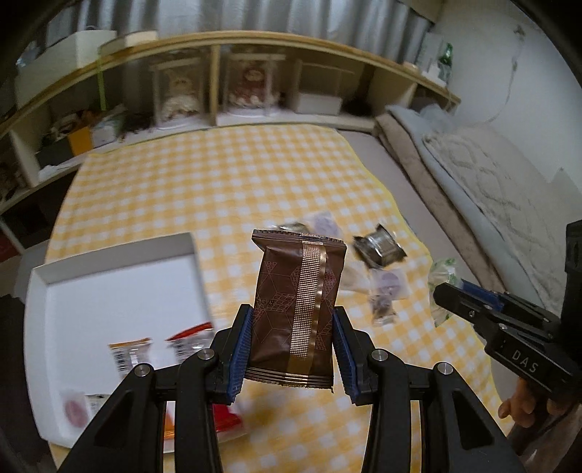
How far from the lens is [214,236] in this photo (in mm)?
358

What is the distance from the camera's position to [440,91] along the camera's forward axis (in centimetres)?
59.6

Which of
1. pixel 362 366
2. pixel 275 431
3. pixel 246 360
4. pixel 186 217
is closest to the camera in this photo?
pixel 362 366

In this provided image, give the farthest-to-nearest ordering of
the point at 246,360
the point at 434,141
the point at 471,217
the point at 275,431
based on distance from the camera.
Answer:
the point at 434,141
the point at 471,217
the point at 275,431
the point at 246,360

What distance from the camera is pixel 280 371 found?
96 millimetres

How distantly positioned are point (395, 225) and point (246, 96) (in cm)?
57.3

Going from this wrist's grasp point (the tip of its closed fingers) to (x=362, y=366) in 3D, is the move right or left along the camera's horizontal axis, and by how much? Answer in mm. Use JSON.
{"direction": "right", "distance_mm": 25}

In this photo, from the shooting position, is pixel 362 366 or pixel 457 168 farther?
pixel 457 168

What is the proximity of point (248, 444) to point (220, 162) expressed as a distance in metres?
0.518

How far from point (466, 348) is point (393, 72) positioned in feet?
3.186

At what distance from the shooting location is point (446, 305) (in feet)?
0.493

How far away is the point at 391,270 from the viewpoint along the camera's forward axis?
0.374m

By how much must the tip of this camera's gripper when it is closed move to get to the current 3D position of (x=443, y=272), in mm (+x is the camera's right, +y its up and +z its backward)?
(133, 18, -33)

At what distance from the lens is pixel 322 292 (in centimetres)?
10.6

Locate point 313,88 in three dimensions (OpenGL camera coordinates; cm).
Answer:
(7.8, 58.7, -64.1)

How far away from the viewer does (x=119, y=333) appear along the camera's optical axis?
0.743ft

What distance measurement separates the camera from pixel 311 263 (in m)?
0.109

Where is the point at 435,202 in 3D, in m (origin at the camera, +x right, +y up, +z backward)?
(0.410, 0.147, -0.533)

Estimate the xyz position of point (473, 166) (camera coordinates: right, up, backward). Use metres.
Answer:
(0.538, 0.258, -0.466)

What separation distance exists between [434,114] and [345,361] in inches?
37.69

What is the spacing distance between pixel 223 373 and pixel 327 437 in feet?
0.809

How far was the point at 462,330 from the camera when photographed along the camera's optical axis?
0.320 meters

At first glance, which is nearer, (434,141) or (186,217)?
(186,217)

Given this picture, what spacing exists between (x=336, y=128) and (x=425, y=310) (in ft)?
2.086

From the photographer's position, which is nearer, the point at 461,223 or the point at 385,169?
the point at 461,223

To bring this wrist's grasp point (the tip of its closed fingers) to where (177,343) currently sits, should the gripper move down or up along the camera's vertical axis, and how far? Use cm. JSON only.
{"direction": "down", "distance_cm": 6.9}

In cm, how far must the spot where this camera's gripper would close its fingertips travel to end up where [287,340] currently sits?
3.1
